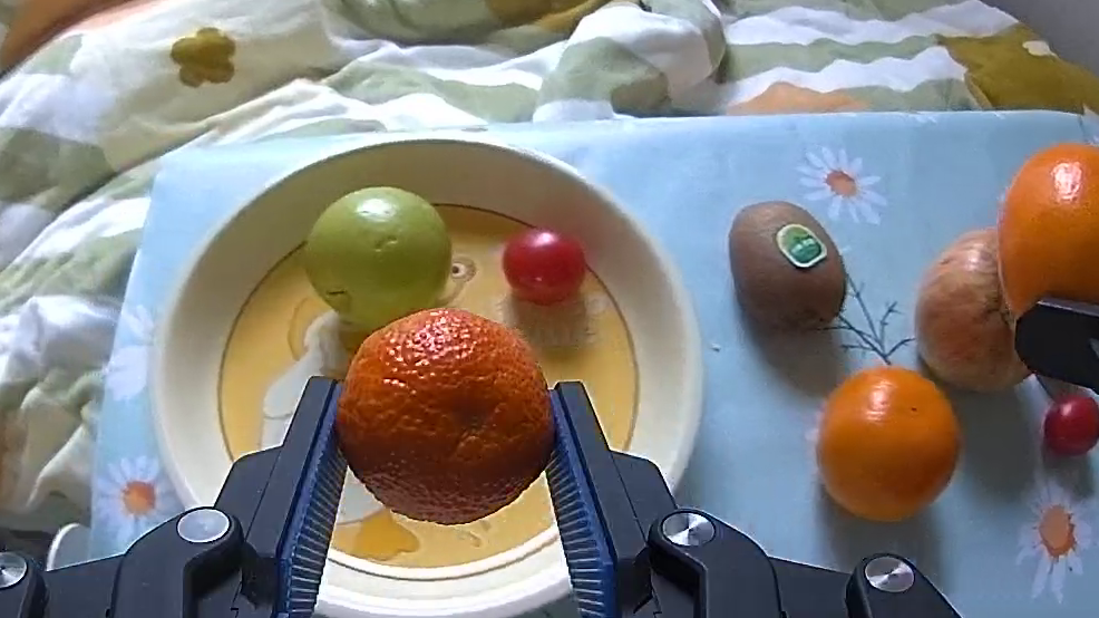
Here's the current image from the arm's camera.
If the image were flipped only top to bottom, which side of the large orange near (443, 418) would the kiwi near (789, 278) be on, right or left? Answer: right
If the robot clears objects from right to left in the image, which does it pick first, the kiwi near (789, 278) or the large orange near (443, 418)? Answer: the kiwi
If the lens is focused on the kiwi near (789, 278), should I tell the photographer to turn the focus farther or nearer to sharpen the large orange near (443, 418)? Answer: nearer
